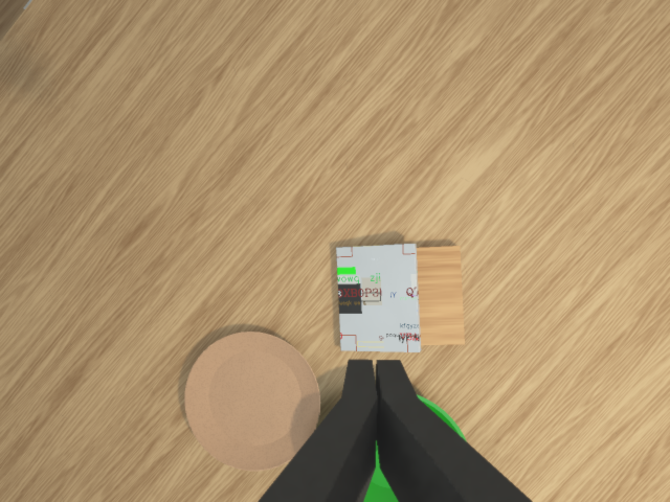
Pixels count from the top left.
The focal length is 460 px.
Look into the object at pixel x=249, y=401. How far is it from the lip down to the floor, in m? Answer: 0.01 meters
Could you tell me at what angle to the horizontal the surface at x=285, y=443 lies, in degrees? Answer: 25°
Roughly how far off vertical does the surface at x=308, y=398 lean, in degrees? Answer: 64°
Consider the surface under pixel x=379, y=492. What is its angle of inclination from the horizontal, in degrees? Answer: 44°
